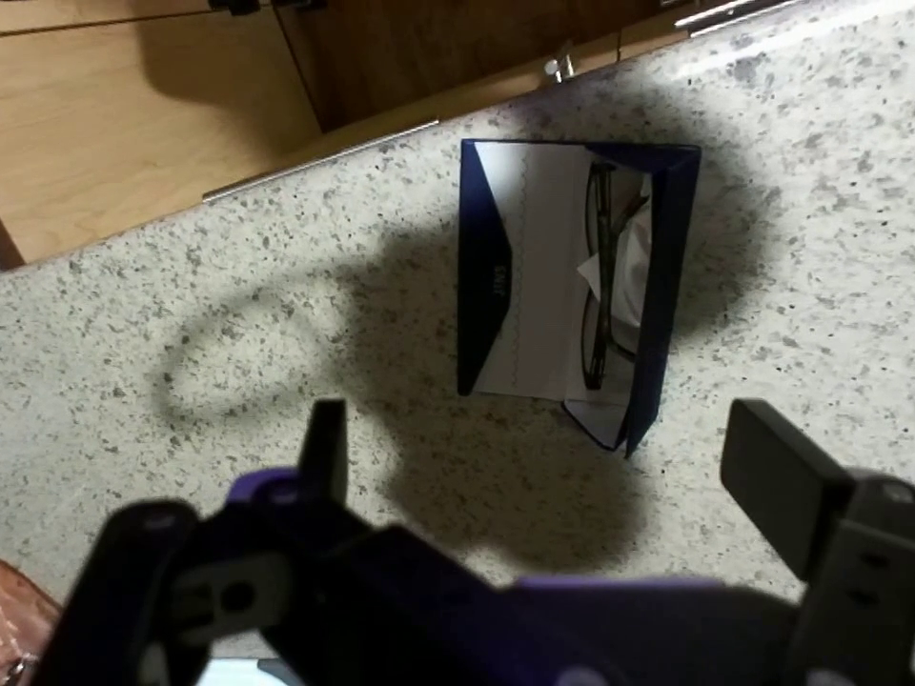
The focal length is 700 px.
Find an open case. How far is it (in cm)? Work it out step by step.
Position in the image: (544, 276)
Edge pixels: (569, 417), (581, 141)
Size in the image = sqrt((581 - 569)**2 + (417 - 141)**2) = 276 px
True size ~ 17.1 cm
Depth = focal length * true size / size in the image = 700 * 17.1 / 276 = 43.4 cm
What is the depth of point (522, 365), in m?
0.454
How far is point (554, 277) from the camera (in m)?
0.420
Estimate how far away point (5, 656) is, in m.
0.700
